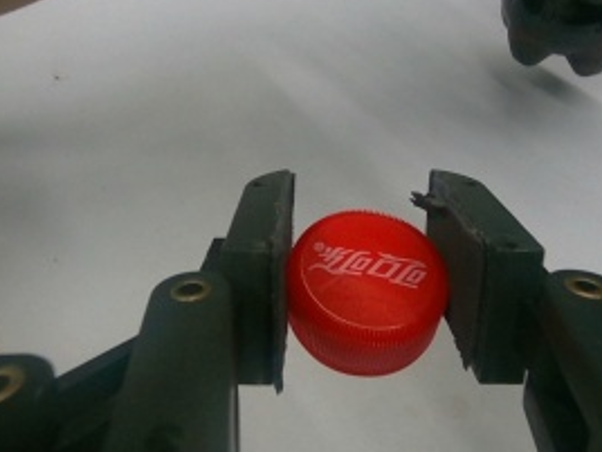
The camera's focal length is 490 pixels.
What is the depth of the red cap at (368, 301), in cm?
8.2
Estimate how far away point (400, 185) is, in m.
0.23
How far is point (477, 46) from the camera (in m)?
0.28
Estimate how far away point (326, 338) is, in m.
0.07
